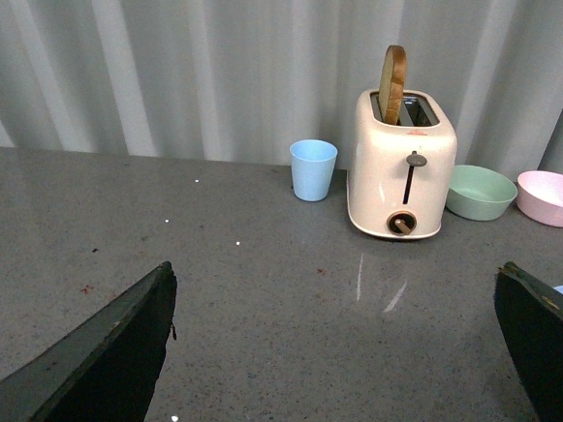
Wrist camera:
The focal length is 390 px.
how much do we shift the wrist sideways to center the fingers on the toaster
Tell me briefly. It comes to 12.2 cm right.
From the fingertips, how far forward (along the gripper axis) is the toaster? Tell me briefly. About 36.9 cm along the axis.
